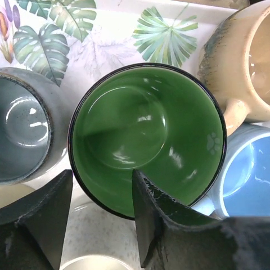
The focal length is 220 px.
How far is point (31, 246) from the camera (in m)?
0.07
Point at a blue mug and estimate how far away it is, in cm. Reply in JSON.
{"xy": [260, 175], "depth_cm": 23.9}
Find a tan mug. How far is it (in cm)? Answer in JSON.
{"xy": [263, 62], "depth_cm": 22.1}
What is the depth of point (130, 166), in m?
0.24
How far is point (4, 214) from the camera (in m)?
0.07
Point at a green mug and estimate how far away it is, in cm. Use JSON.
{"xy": [148, 132], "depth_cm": 23.6}
